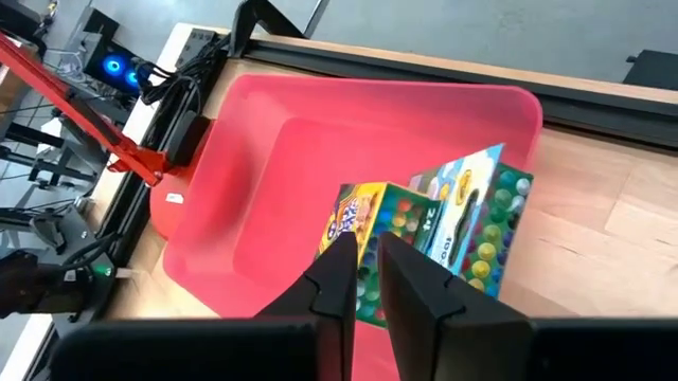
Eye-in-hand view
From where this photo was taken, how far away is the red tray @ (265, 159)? approximately 13.9 in
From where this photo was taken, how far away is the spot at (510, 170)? approximately 5.9 in
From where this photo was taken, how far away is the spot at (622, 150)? approximately 7.7 in
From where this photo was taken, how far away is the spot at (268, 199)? approximately 13.4 in
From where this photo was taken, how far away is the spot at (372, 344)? approximately 8.7 in
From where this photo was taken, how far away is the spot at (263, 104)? approximately 12.8 in
